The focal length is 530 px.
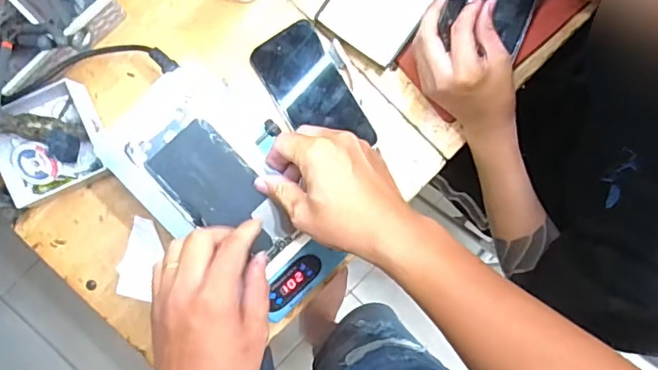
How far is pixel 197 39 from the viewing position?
0.573 metres

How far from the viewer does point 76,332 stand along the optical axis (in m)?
1.337

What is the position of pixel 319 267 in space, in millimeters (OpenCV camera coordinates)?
(-10, 85, 548)

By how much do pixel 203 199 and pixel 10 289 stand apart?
1122 millimetres

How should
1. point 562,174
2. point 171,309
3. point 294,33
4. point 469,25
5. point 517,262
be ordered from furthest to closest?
1. point 562,174
2. point 517,262
3. point 294,33
4. point 469,25
5. point 171,309

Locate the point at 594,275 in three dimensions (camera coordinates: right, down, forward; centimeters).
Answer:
(23.6, 8.0, 47.8)

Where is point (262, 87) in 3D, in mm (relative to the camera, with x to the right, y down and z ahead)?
(-74, -107, 584)

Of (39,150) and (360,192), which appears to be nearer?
(360,192)

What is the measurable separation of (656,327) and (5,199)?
0.615 meters

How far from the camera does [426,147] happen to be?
0.601 metres

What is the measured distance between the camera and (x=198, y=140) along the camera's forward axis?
45.1 centimetres

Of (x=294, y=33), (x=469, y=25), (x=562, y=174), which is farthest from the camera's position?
(x=562, y=174)

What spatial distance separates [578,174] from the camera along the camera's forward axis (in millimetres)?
681

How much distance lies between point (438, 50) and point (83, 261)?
44.2 cm

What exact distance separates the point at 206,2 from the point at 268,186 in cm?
26.0

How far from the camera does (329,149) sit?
39.0cm

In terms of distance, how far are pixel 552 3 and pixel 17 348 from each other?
1.374 m

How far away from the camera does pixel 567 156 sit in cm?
71.1

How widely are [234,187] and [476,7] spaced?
0.293 metres

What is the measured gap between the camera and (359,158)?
400mm

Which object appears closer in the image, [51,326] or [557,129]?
[557,129]

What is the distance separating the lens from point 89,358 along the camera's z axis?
1.343 m

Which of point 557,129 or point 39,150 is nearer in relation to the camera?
point 39,150
